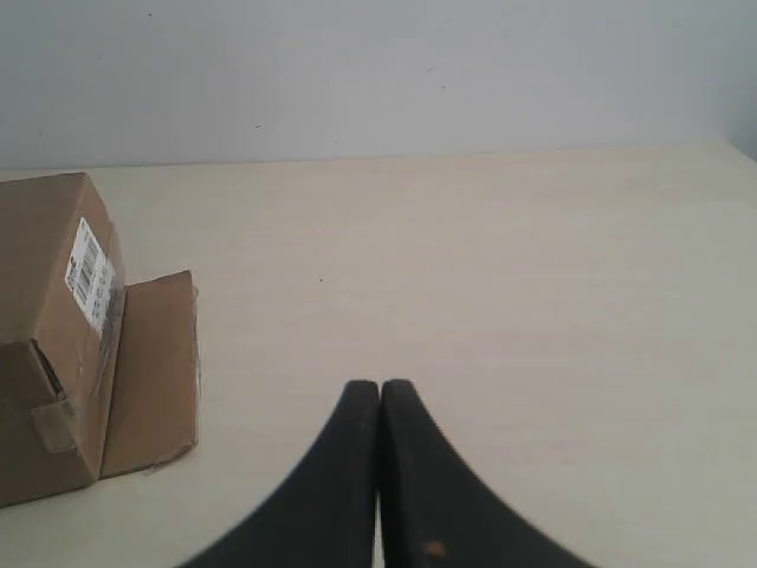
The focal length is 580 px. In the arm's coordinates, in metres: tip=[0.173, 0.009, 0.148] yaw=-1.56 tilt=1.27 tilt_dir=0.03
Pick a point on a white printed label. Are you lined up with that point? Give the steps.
White printed label: pixel (91, 275)
Going straight down, the gripper lands: below the image
Gap right in the image: about -0.181 m
Gap up in the image: about 0.209 m
Image right, in the arm's axes = (cos(yaw), sin(yaw)) = (cos(-1.56), sin(-1.56)) = (0.011, -1.000)
Image up, in the arm's axes = (-sin(yaw), cos(yaw)) = (1.000, 0.011)
Move = gap right * image right + gap up * image up = -0.181 * (0.011, -1.000) + 0.209 * (1.000, 0.011) = (0.207, 0.183) m
Target = tip + move = (0.173, 0.009) + (0.207, 0.183) = (0.380, 0.192) m
Length of the move = sqrt(0.207^2 + 0.183^2) = 0.276 m
Lined up (within 0.02 m)? 0.276 >= 0.02, so no
